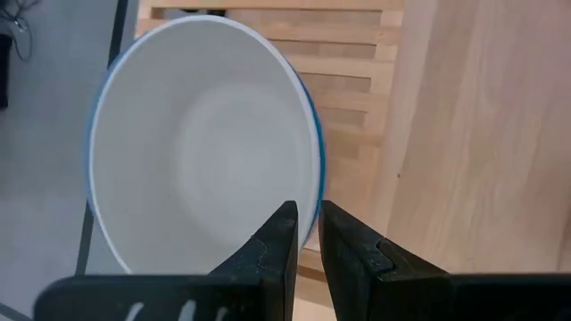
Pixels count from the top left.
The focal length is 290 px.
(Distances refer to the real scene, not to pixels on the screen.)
Now find how far the spot at pixel (138, 234) is from the spot at pixel (535, 129).
=> 42.7 cm.
Camera-wise, the spot at pixel (138, 234) or the spot at pixel (28, 153), which is closer?
=> The spot at pixel (138, 234).
Does the gap between the lens and the spot at pixel (371, 13) exceed 30 cm? (yes/no)
=> No.
How far from the spot at pixel (51, 172) is the spot at pixel (371, 13)?
=> 205.1 cm.
Please determine how far apart the spot at pixel (28, 153) and the spot at pixel (472, 172) are.
=> 225.1 cm.
Of the spot at pixel (472, 172) and the spot at pixel (370, 160), which has the smaller depth?
=> The spot at pixel (370, 160).
Work out how far the spot at pixel (51, 172) is from the camera's viewpoint.
=> 166.8 cm.
What's the distance to the spot at pixel (535, 129) from the camera position?
=> 33.6 cm.
